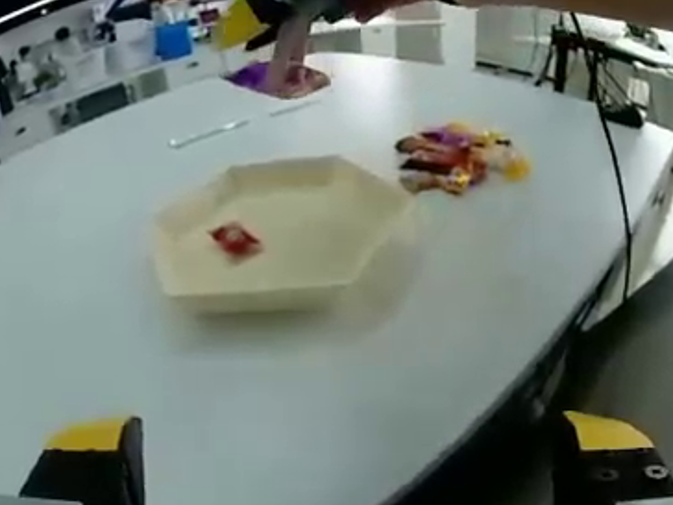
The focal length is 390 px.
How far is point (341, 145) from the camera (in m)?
0.496
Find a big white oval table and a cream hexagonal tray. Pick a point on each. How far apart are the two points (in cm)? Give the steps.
Big white oval table: at (17, 285), depth ≈ 30.1 cm
Cream hexagonal tray: at (357, 235), depth ≈ 31.7 cm
Difference in the image plane ≈ 35.9 cm
Depth difference = 31.7 - 30.1 = 1.6 cm
Distance = sqrt(difference in the image plane^2 + depth difference^2) = sqrt(35.9^2 + 1.6^2) = 35.9 cm
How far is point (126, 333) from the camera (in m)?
0.247
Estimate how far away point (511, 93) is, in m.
0.702
